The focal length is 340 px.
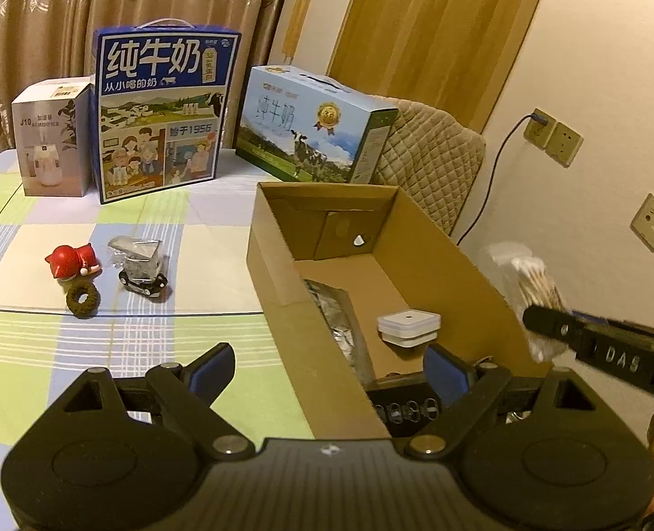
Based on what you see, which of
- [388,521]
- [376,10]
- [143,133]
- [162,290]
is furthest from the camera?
[376,10]

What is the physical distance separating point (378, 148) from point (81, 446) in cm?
63.2

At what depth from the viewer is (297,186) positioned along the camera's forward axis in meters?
0.398

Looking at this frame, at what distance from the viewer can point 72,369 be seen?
26.8cm

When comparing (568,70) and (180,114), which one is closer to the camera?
(180,114)

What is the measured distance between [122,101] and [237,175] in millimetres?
284

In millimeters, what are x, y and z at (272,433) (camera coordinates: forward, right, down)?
(296, -53, 164)

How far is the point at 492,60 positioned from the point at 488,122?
0.634 ft

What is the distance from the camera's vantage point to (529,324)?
0.619 feet

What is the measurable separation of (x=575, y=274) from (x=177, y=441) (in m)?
0.820

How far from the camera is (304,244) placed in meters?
0.470

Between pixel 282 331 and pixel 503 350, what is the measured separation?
0.803ft

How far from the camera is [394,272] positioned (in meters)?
0.504

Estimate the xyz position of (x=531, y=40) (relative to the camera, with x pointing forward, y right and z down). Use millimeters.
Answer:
(637, 553, -616)

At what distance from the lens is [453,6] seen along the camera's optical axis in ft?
1.873

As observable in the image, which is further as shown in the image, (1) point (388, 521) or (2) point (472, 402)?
(2) point (472, 402)

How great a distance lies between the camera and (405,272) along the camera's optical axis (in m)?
0.481

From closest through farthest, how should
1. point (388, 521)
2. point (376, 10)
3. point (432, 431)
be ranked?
point (388, 521), point (432, 431), point (376, 10)

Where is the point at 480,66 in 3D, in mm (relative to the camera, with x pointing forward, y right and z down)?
(704, 400, -522)

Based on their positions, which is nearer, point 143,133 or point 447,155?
point 143,133

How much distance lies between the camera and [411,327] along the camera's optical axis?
1.233 ft

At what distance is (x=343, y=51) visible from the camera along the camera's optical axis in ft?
2.017

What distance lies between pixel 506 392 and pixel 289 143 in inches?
23.43
